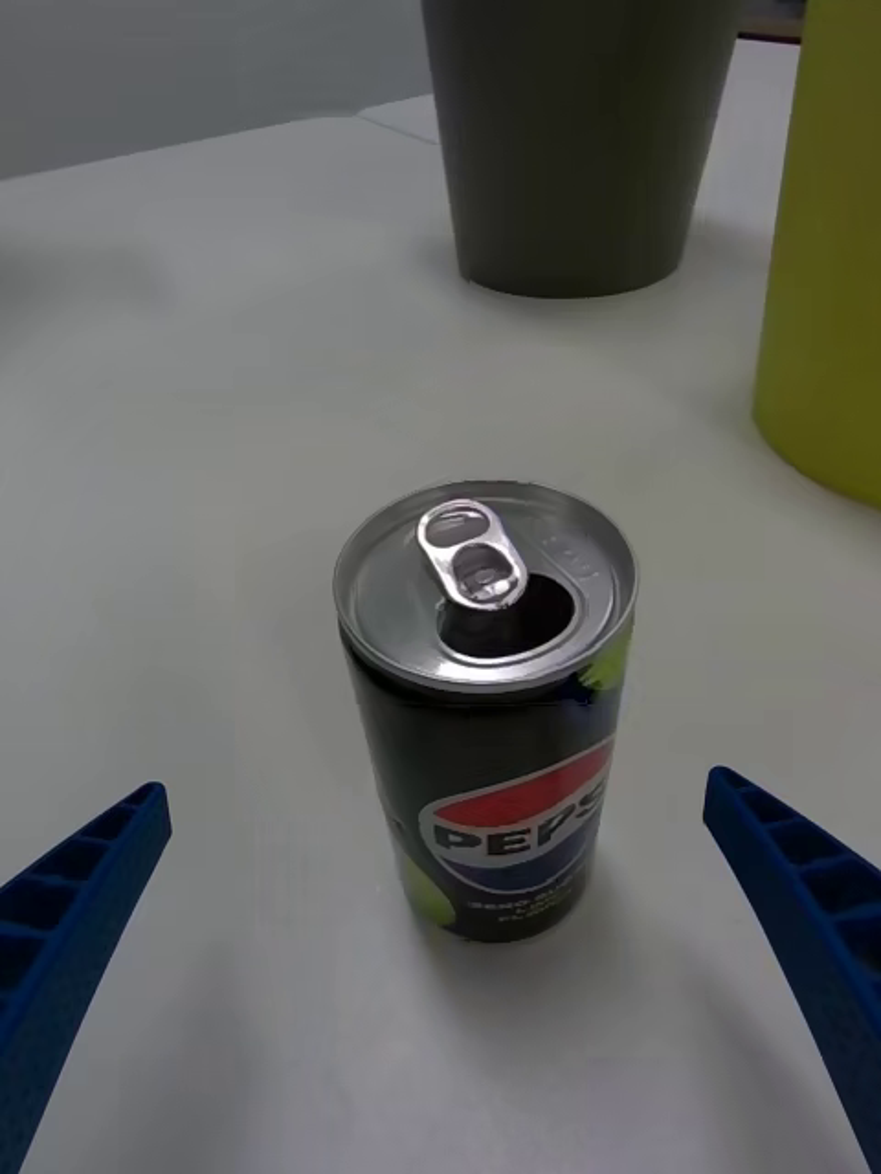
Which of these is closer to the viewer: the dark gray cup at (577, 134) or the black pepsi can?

The black pepsi can

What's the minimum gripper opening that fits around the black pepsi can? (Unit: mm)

~46 mm

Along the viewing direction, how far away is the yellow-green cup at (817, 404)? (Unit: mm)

~284 mm

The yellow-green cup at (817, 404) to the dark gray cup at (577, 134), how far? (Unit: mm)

~214 mm

